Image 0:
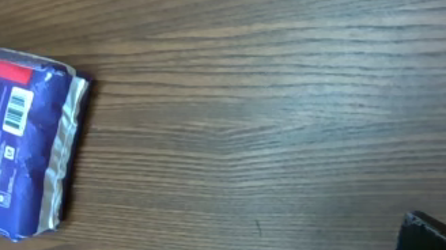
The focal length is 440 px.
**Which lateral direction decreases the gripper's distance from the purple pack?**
Left

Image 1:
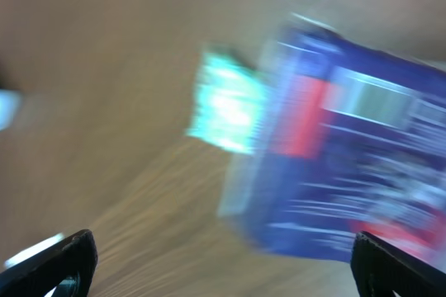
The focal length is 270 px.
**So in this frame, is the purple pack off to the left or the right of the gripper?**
Right

